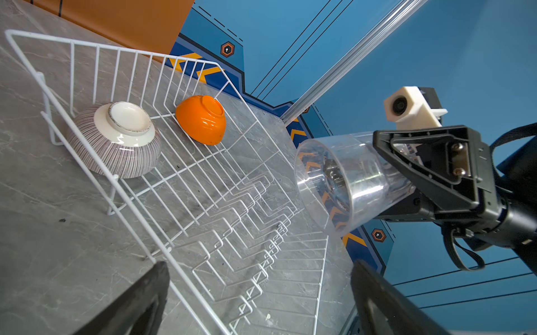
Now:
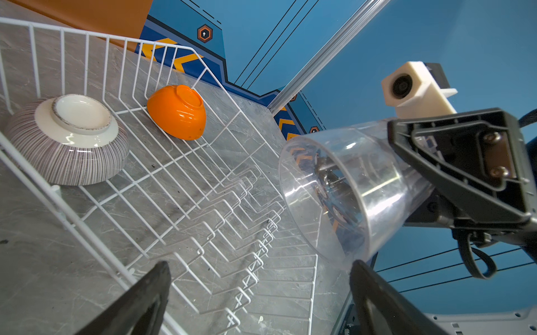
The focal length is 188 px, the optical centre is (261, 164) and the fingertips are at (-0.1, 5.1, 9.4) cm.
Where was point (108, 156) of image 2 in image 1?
[146, 154]
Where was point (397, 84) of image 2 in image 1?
[396, 104]
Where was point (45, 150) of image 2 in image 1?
[99, 147]
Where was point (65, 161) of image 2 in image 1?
[114, 157]
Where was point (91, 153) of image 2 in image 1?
[133, 151]
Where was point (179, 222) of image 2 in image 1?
[199, 217]
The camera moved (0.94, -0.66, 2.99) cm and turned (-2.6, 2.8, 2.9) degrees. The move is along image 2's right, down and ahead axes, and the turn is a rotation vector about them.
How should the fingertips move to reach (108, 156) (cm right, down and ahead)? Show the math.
In image 1: (146, 154)
Lens distortion: small
Without the rotation = (146, 154) rotated by (2.6, -2.8, -2.9) degrees = (132, 151)
Shift in x = 132 - 108 = 24 px
Pixels from centre = 132 - 261 = -129 px
Depth = (focal length × move right - pixels from centre × move ahead) / shift = (188 × 0.94 - (-129) × 2.99) / 24 = (176.72 - (-385.71)) / 24 = 562.43 / 24 = 23.4 cm
Right of the camera = (x - centre x) × depth / focal length = (108 - 261) × 23.4 / 188 = -19.0 cm
Down from the camera = (y - centre y) × depth / focal length = (156 - 164) × 23.4 / 188 = -1.0 cm
Offset = (right, down, depth) - fingertips = (-19.0, -1.0, 23.4) - (-0.1, 5.1, 9.4) = (-18.9, -6.1, 14.0) cm
Is that point where the fingertips would close? no
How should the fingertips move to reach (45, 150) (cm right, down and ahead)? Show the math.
In image 1: (99, 147)
Lens distortion: small
Without the rotation = (99, 147) rotated by (2.6, -2.8, -2.9) degrees = (81, 146)
Shift in x = 81 - 45 = 36 px
Pixels from centre = 81 - 261 = -180 px
Depth = (focal length × move right - pixels from centre × move ahead) / shift = (188 × 0.94 - (-180) × 2.99) / 36 = (176.72 - (-538.2)) / 36 = 714.92 / 36 = 19.9 cm
Right of the camera ≈ -23.0 cm
Down from the camera ≈ -1.4 cm
Offset = (right, down, depth) - fingertips = (-23.0, -1.4, 19.9) - (-0.1, 5.1, 9.4) = (-22.9, -6.5, 10.5) cm
Is that point where the fingertips would close? no
